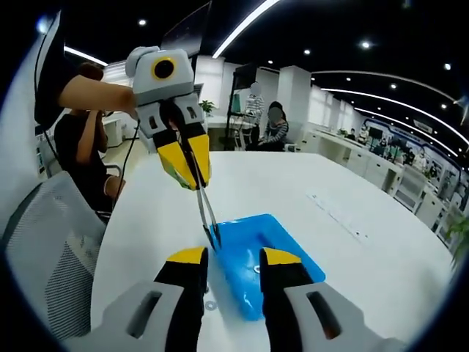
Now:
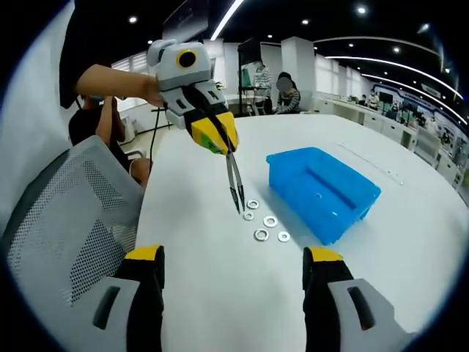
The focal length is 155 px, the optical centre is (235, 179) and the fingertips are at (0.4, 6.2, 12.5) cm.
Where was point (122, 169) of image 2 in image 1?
[86, 205]
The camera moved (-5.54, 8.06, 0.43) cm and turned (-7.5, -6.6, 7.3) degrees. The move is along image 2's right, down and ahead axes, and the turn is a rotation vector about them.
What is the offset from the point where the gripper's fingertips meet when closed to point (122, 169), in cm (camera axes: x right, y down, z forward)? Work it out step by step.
Same point in image 1: (86, 205)
Lens distortion: too large to triangulate
Estimated depth ~ 24.3 cm
Right of the camera ~ -21.8 cm
Down from the camera ~ -1.8 cm
Offset = (right, down, depth) - fingertips = (-21.8, -1.8, 24.3) - (0.4, 6.2, 12.5) = (-22.2, -8.0, 11.8) cm
Would the fingertips close on that exact spot? no
